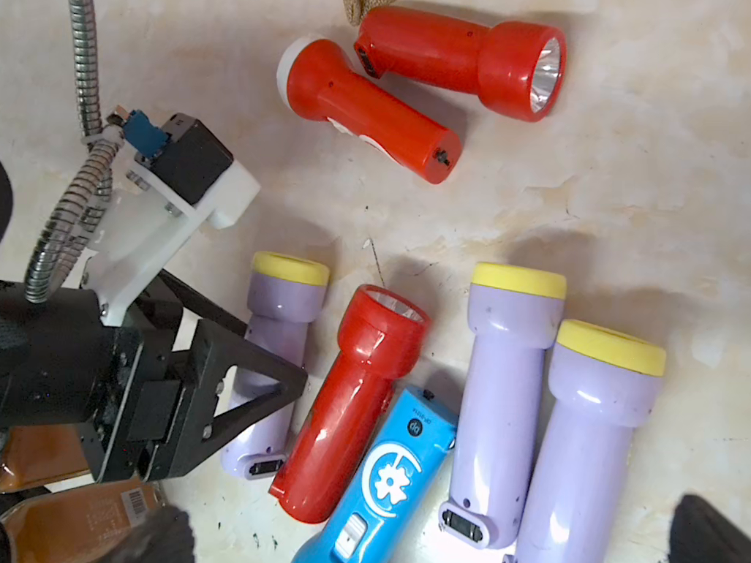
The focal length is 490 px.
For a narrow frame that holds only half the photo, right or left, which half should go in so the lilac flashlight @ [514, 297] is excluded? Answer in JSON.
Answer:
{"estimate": "left"}
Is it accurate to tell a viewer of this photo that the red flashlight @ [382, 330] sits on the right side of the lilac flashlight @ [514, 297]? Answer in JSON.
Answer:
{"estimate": "no"}
